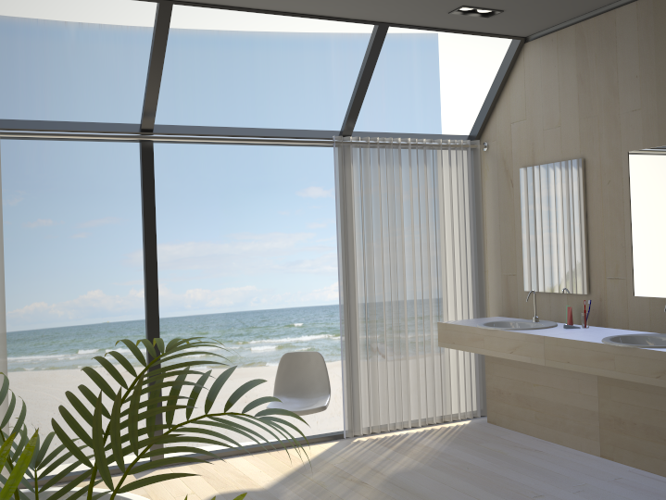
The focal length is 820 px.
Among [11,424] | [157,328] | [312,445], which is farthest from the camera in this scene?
[11,424]

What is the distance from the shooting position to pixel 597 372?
171 inches

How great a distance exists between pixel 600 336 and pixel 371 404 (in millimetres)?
1815

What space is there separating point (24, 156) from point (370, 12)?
1118cm

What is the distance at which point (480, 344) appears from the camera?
17.6 feet

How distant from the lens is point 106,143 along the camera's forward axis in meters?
15.1

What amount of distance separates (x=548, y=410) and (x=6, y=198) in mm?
11685

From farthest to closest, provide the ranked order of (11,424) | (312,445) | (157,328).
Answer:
1. (11,424)
2. (312,445)
3. (157,328)

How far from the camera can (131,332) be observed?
1528 centimetres

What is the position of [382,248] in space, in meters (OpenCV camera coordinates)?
(0.35, -0.01, 5.74)

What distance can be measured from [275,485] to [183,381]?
3.23m

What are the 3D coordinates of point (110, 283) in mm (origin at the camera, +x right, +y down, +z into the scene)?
(-4010, 609, 15162)

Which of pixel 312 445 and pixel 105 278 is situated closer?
pixel 312 445

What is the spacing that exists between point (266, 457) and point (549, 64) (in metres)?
3.20

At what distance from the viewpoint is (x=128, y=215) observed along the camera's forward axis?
15.3 metres

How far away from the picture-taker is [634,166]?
475 centimetres

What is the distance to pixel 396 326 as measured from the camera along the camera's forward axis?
19.0 ft

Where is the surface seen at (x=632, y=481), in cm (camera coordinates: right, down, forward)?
(164, 127, 441)

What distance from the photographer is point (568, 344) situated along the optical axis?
14.9 feet

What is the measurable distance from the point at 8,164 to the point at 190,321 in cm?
419

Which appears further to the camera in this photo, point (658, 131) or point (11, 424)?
point (11, 424)

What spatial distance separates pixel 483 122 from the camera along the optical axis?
6.08 m
